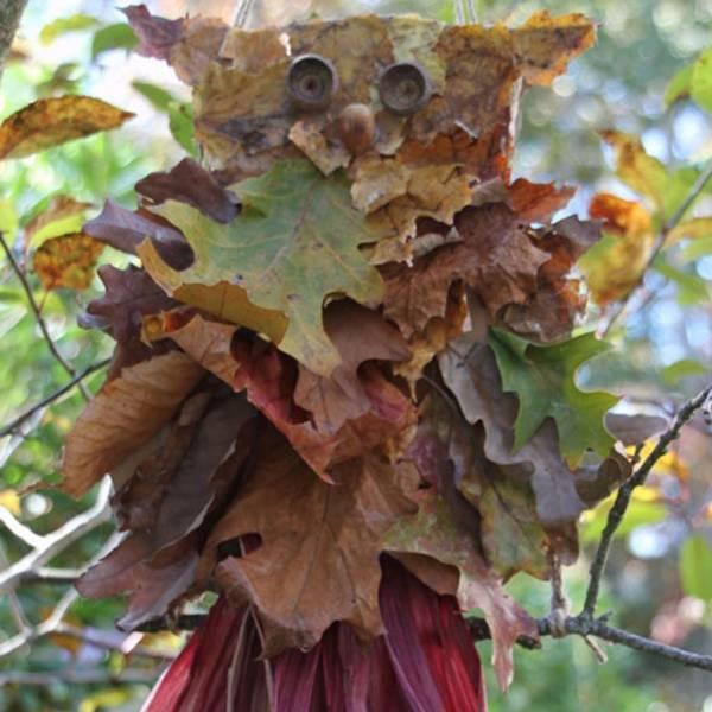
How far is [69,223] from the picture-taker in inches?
38.5

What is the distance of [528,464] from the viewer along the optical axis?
58 cm

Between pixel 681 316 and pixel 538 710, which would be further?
pixel 681 316

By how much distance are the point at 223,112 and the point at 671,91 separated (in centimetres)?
47

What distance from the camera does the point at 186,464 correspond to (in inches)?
22.2

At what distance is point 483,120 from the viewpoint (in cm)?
61

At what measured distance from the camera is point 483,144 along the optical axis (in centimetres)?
60

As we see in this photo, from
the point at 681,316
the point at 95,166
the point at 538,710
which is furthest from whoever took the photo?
the point at 681,316

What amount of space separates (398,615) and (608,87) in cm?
632

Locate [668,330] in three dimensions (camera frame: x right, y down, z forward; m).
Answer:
(1.69, -0.14, 5.66)

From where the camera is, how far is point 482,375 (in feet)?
1.96

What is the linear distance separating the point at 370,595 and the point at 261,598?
0.18ft

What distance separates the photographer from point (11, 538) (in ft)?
5.26

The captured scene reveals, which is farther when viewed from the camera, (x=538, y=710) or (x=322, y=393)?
(x=538, y=710)

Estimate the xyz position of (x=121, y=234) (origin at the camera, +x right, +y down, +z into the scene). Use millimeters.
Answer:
(-126, -65, 564)

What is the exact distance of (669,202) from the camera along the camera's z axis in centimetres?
89

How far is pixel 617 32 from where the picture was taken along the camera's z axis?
6559 millimetres

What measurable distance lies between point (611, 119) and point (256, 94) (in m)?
5.76

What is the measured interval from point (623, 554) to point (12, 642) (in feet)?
19.2

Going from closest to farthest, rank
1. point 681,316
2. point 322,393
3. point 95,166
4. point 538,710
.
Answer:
1. point 322,393
2. point 95,166
3. point 538,710
4. point 681,316

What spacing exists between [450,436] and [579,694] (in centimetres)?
212

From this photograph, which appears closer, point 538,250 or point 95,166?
point 538,250

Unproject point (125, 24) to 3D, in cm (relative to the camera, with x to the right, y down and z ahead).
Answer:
(-19, -27, 85)
